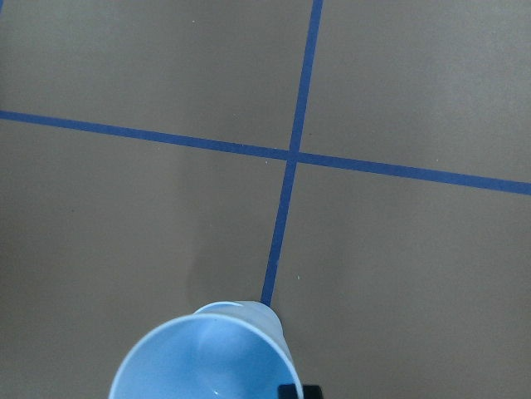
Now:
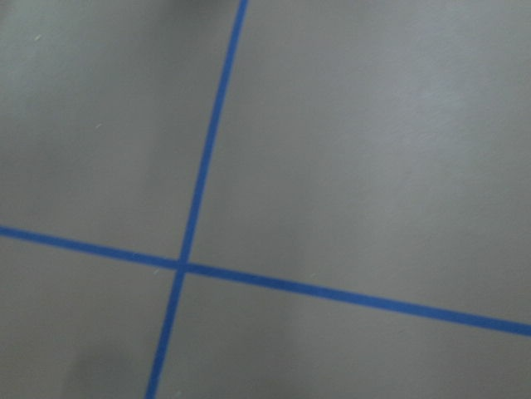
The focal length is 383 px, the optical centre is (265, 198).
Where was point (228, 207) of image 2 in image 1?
[339, 96]
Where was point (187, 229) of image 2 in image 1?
[296, 121]
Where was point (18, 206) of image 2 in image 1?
[122, 106]
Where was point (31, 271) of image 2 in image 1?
[141, 168]
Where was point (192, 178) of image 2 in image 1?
[299, 68]
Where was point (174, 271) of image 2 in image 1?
[286, 160]
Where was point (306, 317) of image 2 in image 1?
[430, 206]
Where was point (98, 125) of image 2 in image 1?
[196, 20]
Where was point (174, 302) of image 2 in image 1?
[286, 193]
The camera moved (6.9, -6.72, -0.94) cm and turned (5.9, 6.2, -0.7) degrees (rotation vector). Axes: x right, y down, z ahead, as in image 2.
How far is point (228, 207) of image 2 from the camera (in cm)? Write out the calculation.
Same point in image 1: (339, 96)
Lens distortion: small
Without the rotation = (339, 96) rotated by (-5.9, -6.2, 0.7) degrees = (297, 139)
Disparity in x = 297 − 228 = 69 px
Pixels from centre = 297 − 265 = 32 px
Depth = (focal length × move right − pixels from centre × move ahead) / disparity = (383 × 6.9 − 32 × (-0.94)) / 69 = (2642.7 − (-30.08)) / 69 = 2672.78 / 69 = 38.7 cm
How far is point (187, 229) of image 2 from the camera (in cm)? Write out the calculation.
Same point in image 1: (296, 121)
Lens distortion: small
Without the rotation = (296, 121) rotated by (-5.9, -6.2, 0.7) degrees = (255, 162)
Disparity in x = 255 − 187 = 68 px
Pixels from centre = 255 − 265 = -10 px
Depth = (focal length × move right − pixels from centre × move ahead) / disparity = (383 × 6.9 − (-10) × (-0.94)) / 68 = (2642.7 − 9.4) / 68 = 2633.3 / 68 = 38.7 cm
